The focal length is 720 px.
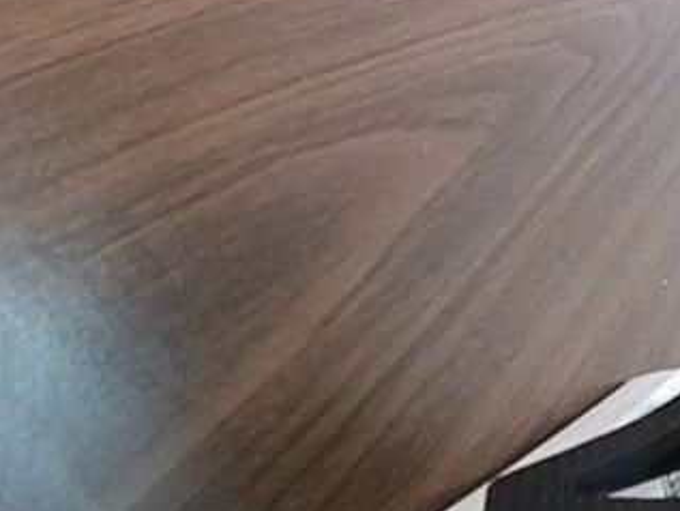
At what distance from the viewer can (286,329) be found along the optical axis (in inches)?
5.50

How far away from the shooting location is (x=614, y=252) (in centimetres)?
21.5

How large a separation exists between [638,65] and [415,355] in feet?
0.591

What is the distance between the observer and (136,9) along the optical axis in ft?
0.470

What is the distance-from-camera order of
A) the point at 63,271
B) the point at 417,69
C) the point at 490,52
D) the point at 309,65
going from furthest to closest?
1. the point at 490,52
2. the point at 417,69
3. the point at 309,65
4. the point at 63,271

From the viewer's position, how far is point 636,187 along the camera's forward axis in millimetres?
235

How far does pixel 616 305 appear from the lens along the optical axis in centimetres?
20.7

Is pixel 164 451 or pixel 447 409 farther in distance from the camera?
pixel 447 409

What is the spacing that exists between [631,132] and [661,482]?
0.465 feet

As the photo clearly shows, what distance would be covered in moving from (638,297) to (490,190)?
2.68 inches

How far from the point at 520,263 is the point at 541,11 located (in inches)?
3.98

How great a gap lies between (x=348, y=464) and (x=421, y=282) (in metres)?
0.047

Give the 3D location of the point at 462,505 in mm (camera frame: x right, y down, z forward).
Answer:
(26, 51, 143)

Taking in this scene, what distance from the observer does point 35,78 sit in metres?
0.126

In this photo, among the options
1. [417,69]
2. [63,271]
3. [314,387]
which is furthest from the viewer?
[417,69]

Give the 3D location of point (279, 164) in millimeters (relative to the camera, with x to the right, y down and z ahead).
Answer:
(-12, -19, 151)

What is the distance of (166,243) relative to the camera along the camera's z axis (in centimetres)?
13.1

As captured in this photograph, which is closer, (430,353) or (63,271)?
(63,271)

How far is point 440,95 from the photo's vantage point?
0.188 metres

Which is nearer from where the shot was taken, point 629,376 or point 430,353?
point 430,353

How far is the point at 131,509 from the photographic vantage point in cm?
11.2

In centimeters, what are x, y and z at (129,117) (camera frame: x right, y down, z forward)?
(-4.0, -2.7, 13.5)

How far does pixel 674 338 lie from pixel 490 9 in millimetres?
121
